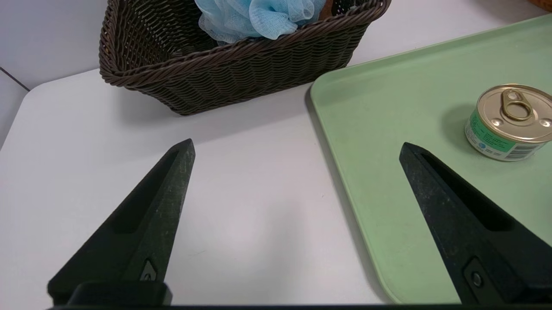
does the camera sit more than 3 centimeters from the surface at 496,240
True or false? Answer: true
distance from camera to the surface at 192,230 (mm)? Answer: around 273 millimeters
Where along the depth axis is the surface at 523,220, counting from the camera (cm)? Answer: around 22.8 centimeters
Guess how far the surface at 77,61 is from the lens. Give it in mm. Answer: around 438 millimeters
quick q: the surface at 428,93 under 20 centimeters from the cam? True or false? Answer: false
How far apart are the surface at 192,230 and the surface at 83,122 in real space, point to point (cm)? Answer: around 25.0 centimeters
